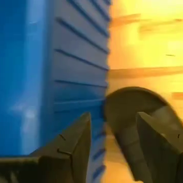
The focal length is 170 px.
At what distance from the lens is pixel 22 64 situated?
393 millimetres

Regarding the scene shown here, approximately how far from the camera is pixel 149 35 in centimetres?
29.0

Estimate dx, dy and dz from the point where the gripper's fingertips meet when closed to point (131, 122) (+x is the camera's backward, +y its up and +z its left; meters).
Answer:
(-0.145, -0.031, -0.045)

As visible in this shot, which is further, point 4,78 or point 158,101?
point 4,78

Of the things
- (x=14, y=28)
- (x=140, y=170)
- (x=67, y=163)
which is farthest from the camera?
(x=14, y=28)

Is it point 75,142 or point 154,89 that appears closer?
point 75,142

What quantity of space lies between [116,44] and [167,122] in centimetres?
17.2

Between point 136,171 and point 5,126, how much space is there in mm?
326

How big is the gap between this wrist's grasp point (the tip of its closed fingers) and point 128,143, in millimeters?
157

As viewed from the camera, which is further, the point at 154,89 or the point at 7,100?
the point at 7,100

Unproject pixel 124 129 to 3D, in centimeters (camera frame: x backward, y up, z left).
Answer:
(-25.6, -5.9, -5.2)

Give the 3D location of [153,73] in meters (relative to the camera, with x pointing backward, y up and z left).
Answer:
(-0.285, 0.031, -0.109)

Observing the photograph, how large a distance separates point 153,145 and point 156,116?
0.17 metres

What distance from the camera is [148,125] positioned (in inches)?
3.35

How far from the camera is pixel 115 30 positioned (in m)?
0.32

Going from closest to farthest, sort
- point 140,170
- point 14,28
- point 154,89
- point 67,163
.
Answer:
1. point 67,163
2. point 140,170
3. point 154,89
4. point 14,28

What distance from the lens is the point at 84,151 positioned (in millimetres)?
77

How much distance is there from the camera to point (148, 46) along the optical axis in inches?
11.41

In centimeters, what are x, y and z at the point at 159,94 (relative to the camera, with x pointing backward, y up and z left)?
(-27.8, -0.6, -11.8)

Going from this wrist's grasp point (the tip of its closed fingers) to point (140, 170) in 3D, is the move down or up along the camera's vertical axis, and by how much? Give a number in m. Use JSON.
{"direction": "down", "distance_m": 0.096}

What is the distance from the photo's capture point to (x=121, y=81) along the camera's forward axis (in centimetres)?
30.9

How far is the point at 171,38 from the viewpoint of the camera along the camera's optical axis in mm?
273

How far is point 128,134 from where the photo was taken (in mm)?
250

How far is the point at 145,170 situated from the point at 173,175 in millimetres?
189

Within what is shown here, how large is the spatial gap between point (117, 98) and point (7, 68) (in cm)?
29.2

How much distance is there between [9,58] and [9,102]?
0.348 ft

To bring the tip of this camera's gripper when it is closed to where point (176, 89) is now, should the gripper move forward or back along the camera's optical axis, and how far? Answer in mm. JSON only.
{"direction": "forward", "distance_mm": 159}
